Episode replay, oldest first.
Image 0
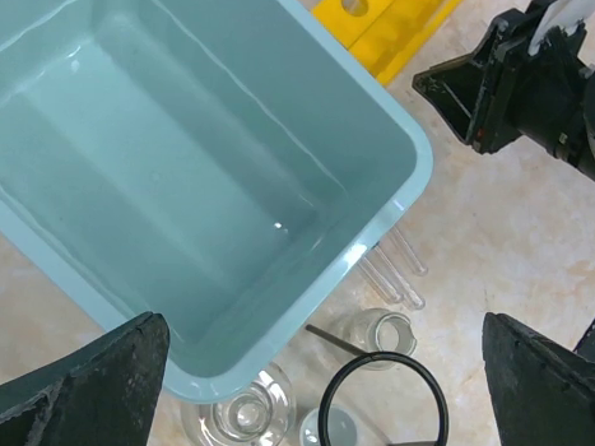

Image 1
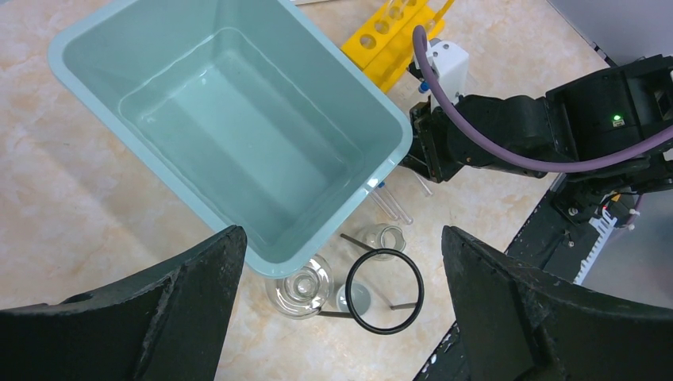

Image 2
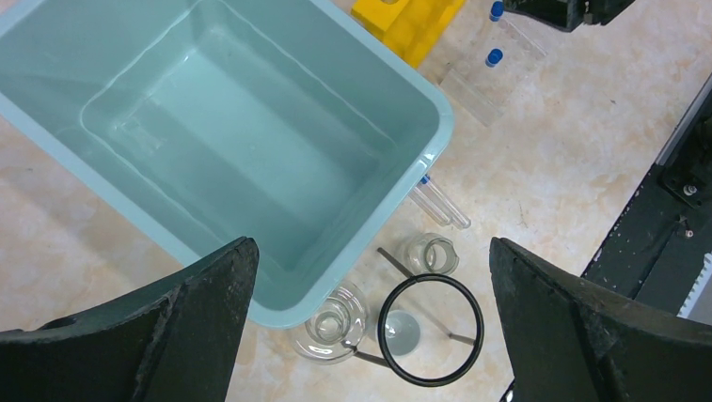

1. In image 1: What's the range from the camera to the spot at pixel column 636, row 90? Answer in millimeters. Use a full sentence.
The spot at pixel column 636, row 90 sits 260mm from the camera.
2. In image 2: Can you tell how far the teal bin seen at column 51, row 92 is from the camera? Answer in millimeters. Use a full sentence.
The teal bin seen at column 51, row 92 appears at a camera distance of 332mm.
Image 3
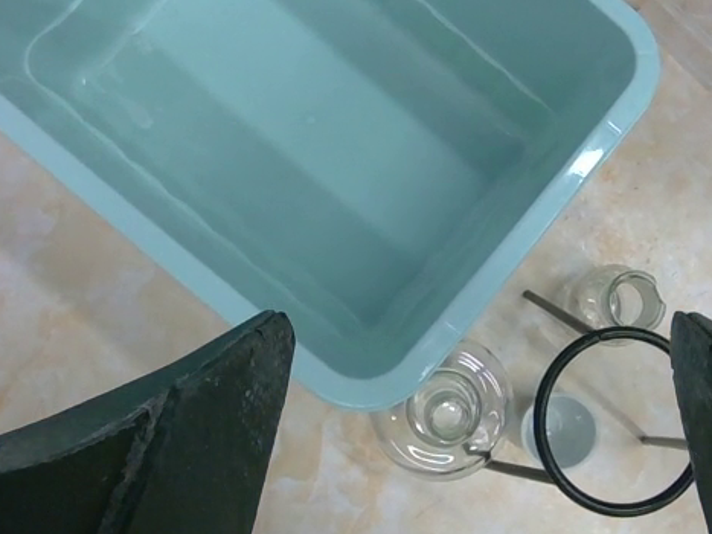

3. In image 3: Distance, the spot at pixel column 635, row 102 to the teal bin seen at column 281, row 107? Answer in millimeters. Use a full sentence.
The teal bin seen at column 281, row 107 lies at a distance from the spot at pixel column 635, row 102 of about 227mm.
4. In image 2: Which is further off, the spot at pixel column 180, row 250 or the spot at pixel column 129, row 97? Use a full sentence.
Of the spot at pixel column 180, row 250 and the spot at pixel column 129, row 97, the more distant from the viewpoint is the spot at pixel column 129, row 97.
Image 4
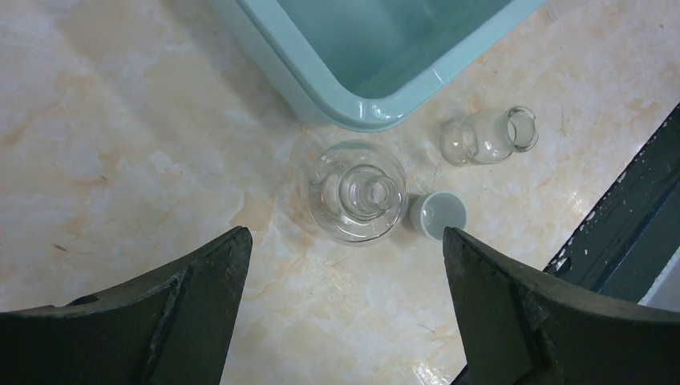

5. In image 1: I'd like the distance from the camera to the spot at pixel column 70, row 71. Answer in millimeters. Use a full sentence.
Judging by eye, the spot at pixel column 70, row 71 is 287mm from the camera.
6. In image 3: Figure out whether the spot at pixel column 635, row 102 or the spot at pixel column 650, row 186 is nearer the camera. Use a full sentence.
Comparing how far the spot at pixel column 650, row 186 and the spot at pixel column 635, row 102 are from the camera, the nearer is the spot at pixel column 635, row 102.
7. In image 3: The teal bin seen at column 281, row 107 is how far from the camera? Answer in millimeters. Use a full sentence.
Looking through the camera, the teal bin seen at column 281, row 107 is about 420mm away.
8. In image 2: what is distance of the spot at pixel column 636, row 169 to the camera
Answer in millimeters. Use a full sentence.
From the lens, the spot at pixel column 636, row 169 is about 478mm away.
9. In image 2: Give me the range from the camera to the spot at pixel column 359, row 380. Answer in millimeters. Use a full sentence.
Measured from the camera, the spot at pixel column 359, row 380 is 409mm away.
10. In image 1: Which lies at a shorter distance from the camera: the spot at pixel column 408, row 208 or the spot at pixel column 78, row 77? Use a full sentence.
Comparing how far the spot at pixel column 408, row 208 and the spot at pixel column 78, row 77 are from the camera, the nearer is the spot at pixel column 78, row 77.
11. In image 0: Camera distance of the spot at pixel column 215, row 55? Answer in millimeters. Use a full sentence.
The distance from the camera to the spot at pixel column 215, row 55 is 429mm.
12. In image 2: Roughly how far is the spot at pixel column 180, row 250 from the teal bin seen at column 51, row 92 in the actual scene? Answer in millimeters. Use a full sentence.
The distance separating the spot at pixel column 180, row 250 and the teal bin seen at column 51, row 92 is roughly 189mm.
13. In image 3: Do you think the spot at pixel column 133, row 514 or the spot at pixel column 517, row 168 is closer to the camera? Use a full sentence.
The spot at pixel column 133, row 514 and the spot at pixel column 517, row 168 differ in depth, and the closer of them is the spot at pixel column 133, row 514.
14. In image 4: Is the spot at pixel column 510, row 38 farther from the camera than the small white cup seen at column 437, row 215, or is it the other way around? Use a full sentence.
Seen from the camera, of the spot at pixel column 510, row 38 and the small white cup seen at column 437, row 215 the further one is the spot at pixel column 510, row 38.
